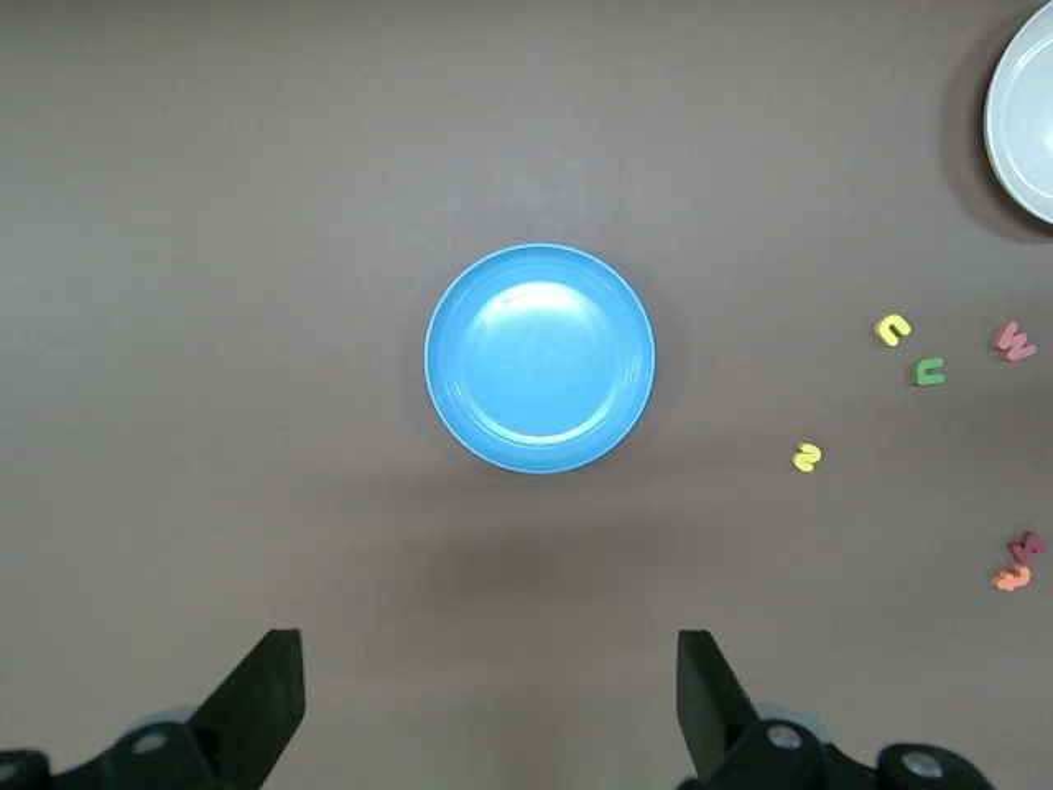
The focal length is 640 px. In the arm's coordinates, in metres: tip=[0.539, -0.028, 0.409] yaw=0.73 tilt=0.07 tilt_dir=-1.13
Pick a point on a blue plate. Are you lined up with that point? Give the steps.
Blue plate: pixel (538, 346)
Spot straight below the gripper: (529, 400)
Gap right in the picture ≈ 0.009 m
Gap up in the picture ≈ 0.049 m
Picture right, in the arm's axes = (cos(yaw), sin(yaw)) = (cos(0.73), sin(0.73)) = (0.745, 0.667)
Picture up, in the arm's axes = (-sin(yaw), cos(yaw)) = (-0.667, 0.745)
Move = gap right * picture right + gap up * picture up = 0.009 * (0.745, 0.667) + 0.049 * (-0.667, 0.745) = (-0.026, 0.043) m
New position = tip + move = (0.539, -0.028) + (-0.026, 0.043) = (0.513, 0.015) m
Length of the move = sqrt((-0.026)^2 + 0.043^2) = 0.050 m
Lined up (within 0.02 m)? 0.050 >= 0.02, so no
